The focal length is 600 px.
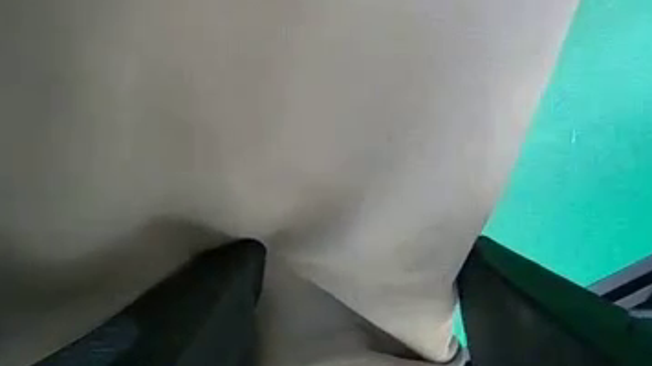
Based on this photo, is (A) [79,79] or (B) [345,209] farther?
(B) [345,209]

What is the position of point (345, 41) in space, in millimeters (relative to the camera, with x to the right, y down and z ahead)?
(3, -20, 84)

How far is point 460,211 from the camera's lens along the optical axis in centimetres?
10.5

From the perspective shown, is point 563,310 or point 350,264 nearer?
point 563,310

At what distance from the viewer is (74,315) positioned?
0.09m

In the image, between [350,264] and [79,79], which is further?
[350,264]

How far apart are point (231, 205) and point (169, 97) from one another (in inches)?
0.81

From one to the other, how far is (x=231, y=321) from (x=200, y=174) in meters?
0.02

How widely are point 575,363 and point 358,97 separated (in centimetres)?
4.5

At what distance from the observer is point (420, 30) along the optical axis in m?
0.09

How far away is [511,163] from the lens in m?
0.11

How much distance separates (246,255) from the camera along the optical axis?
94 millimetres

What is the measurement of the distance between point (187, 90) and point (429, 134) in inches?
1.55

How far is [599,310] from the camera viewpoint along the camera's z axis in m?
0.08

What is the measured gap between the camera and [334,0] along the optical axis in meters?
0.08

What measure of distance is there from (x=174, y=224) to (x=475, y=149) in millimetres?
51

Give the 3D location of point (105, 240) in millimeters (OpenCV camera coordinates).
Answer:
(-33, 9, 87)

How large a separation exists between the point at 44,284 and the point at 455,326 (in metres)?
0.08

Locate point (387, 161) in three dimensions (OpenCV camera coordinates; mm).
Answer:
(10, -3, 96)

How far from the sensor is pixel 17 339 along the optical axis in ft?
0.30

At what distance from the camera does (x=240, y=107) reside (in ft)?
0.28
